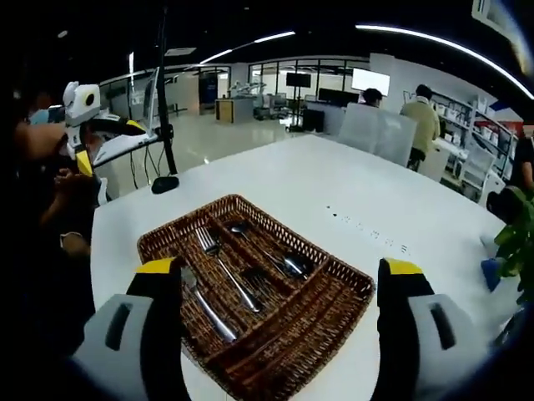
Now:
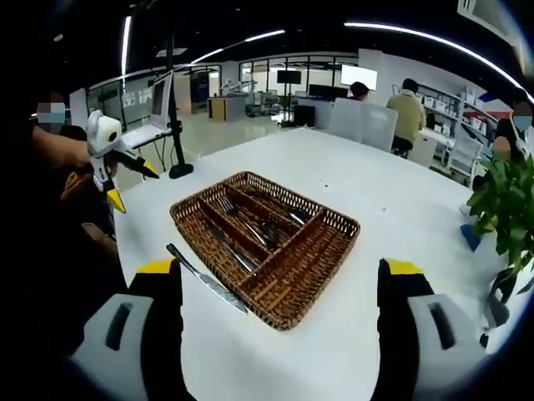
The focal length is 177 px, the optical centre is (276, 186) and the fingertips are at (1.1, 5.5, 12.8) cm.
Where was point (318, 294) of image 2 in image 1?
[313, 376]
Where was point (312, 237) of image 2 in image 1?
[311, 295]
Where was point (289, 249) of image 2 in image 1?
[279, 313]
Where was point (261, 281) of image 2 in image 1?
[239, 351]
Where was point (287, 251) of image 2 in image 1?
[275, 317]
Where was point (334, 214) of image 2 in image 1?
[342, 266]
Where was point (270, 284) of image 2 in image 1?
[250, 355]
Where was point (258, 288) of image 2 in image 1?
[233, 360]
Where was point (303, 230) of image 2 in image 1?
[299, 292]
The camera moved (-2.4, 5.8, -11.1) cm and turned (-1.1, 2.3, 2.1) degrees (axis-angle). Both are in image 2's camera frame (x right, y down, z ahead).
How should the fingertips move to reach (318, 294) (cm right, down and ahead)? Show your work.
Same point in image 1: (313, 376)
Lens distortion: too large to triangulate
Estimated depth ≈ 20.8 cm
Right of the camera ≈ 5.9 cm
Down from the camera ≈ 15.1 cm
From the fingertips = (right, down, depth) − fingertips = (5.9, 15.1, 20.8) − (1.1, 5.5, 12.8) = (4.8, 9.6, 8.0) cm
Between the fingers? no
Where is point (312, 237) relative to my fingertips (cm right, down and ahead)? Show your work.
Same point in image 1: (311, 295)
Lens distortion: too large to triangulate
Estimated depth ≈ 35.6 cm
Right of the camera ≈ 7.6 cm
Down from the camera ≈ 10.8 cm
From the fingertips = (right, down, depth) − fingertips = (7.6, 10.8, 35.6) − (1.1, 5.5, 12.8) = (6.5, 5.3, 22.8) cm
Between the fingers? no
